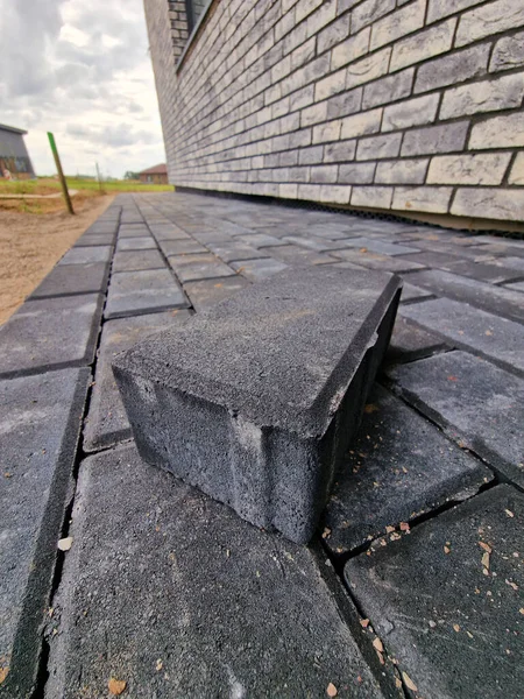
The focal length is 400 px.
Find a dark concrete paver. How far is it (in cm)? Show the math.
Location: (395, 474)
Opposite edges: (325, 531), (444, 436)
Span in pixels = √((444 − 325)² + (531 − 436)²) = 152 px
Physical span ≈ 6.9 cm
Distance = focal length × physical span / span in pixels = 400 × 6.9 / 152 = 18.2 cm
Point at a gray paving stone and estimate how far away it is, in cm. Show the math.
Location: (190, 599)
Opposite edges: (71, 550), (381, 692)
Span in pixels = √((381 − 71)² + (692 − 550)²) = 341 px
Physical span ≈ 11.9 cm
Distance = focal length × physical span / span in pixels = 400 × 11.9 / 341 = 14.0 cm
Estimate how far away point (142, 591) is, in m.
0.144
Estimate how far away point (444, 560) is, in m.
0.149
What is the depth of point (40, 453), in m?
0.201
